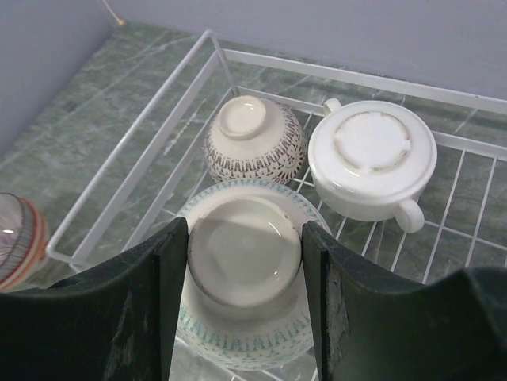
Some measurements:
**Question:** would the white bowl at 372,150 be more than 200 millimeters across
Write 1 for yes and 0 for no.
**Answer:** 0

